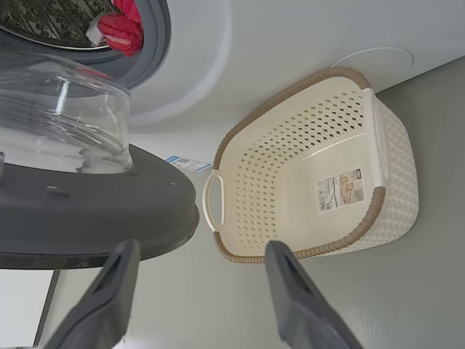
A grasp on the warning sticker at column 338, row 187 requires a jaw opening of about 0.05m.
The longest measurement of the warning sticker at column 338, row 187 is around 0.07m.
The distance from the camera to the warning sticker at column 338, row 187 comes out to 0.49m.
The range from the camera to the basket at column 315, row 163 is 0.53m.
